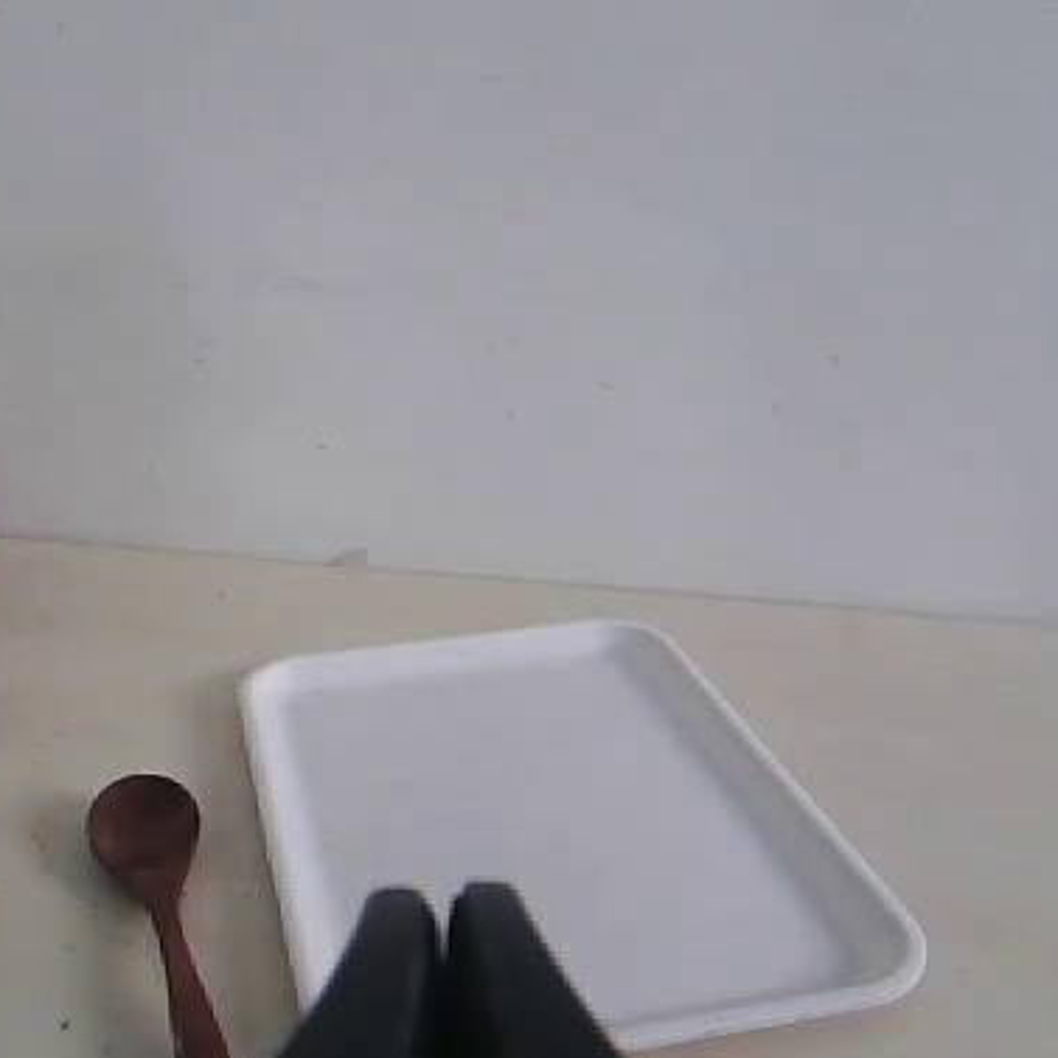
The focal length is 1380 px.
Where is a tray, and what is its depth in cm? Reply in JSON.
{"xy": [565, 759], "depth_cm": 56.4}
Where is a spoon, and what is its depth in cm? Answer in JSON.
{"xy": [141, 829], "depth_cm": 49.9}
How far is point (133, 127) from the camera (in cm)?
65.5
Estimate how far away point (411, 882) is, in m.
0.487
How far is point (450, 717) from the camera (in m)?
0.593
